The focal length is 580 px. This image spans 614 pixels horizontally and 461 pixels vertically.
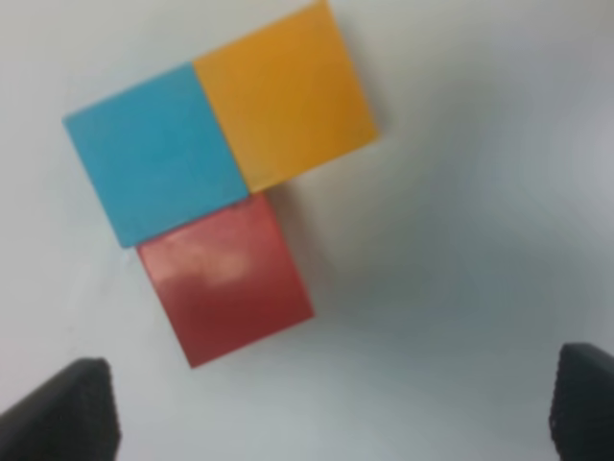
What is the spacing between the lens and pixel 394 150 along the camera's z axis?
195mm

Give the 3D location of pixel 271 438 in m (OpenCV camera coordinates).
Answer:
(-0.012, 0.072, 0.205)

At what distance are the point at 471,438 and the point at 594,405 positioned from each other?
10.8cm

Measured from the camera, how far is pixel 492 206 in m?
0.195

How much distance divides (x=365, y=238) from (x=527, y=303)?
0.059 metres

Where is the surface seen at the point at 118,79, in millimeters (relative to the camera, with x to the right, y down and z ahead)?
(-63, -52, 197)

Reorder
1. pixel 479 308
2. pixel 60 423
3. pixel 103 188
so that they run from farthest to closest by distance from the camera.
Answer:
pixel 479 308 → pixel 103 188 → pixel 60 423

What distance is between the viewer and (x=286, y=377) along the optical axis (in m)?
0.204

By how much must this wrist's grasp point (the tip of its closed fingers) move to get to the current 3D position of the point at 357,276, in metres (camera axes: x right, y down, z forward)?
(0.013, -0.016, 0.079)

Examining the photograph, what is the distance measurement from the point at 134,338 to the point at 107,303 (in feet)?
0.051

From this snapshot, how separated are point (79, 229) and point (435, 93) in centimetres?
13.0

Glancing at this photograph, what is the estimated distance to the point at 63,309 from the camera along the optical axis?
20.4 centimetres

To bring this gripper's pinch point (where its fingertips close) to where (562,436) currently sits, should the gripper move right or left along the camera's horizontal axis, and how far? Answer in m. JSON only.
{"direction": "right", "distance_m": 0.046}

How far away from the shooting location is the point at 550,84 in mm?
190

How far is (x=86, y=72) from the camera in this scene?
19.7 centimetres

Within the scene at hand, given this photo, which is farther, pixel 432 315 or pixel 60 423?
pixel 432 315

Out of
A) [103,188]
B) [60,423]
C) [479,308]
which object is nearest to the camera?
[60,423]

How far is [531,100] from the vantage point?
19.1 cm

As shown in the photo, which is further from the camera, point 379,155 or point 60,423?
point 379,155

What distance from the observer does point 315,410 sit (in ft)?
0.673

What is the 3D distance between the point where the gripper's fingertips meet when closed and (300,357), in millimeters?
85

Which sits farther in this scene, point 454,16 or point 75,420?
point 454,16

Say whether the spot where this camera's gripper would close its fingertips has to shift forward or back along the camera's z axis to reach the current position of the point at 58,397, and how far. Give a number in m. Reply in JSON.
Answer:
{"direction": "back", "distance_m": 0.021}

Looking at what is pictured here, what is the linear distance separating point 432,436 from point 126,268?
0.122 metres

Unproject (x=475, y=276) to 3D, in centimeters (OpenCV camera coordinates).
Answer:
(5.8, 1.4, 19.7)

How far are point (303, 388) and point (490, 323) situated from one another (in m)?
0.069

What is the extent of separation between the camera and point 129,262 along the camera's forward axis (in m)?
0.203
